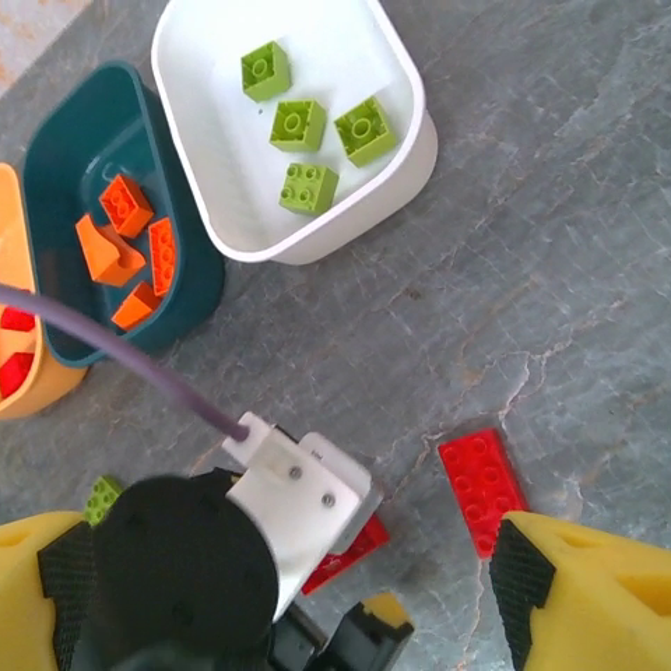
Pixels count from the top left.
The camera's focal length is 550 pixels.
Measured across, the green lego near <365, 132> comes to 31 mm.
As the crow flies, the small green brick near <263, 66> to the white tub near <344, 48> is 64 mm.
